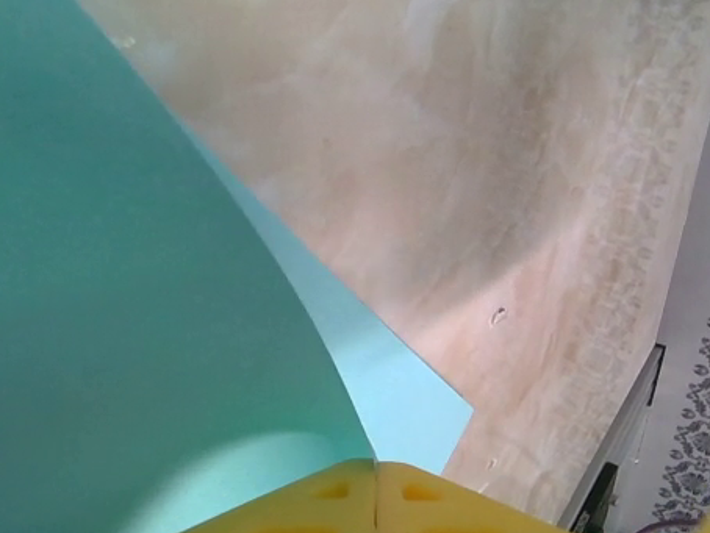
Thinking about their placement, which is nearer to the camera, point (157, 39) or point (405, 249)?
point (157, 39)

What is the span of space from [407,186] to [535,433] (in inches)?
7.61

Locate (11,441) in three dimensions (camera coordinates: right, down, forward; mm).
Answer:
(-38, 19, 68)

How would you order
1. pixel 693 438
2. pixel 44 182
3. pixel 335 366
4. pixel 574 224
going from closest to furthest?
pixel 44 182 → pixel 335 366 → pixel 574 224 → pixel 693 438

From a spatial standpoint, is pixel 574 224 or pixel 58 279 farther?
pixel 574 224

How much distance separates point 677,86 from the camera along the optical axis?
0.351 metres

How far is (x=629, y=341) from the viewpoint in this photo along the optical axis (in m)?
0.453

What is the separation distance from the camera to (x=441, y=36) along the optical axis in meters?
0.123

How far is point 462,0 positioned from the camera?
0.414 feet

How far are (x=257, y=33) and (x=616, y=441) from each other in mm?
546

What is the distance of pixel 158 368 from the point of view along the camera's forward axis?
0.270 ft

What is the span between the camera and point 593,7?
195 mm

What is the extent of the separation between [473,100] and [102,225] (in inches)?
3.82

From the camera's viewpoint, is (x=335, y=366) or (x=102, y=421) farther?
(x=335, y=366)

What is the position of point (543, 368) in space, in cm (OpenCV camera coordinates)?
(8.0, 4.3, 26.0)

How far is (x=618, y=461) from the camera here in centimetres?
57.2

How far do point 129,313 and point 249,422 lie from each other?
0.111 ft

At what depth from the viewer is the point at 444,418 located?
0.179 meters

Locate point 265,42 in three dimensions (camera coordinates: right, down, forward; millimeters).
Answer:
(-12, -31, 86)

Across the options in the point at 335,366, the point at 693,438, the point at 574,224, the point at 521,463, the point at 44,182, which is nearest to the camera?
the point at 44,182

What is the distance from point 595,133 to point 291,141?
0.173m

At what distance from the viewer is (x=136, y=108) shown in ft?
0.232

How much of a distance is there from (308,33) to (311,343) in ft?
0.171
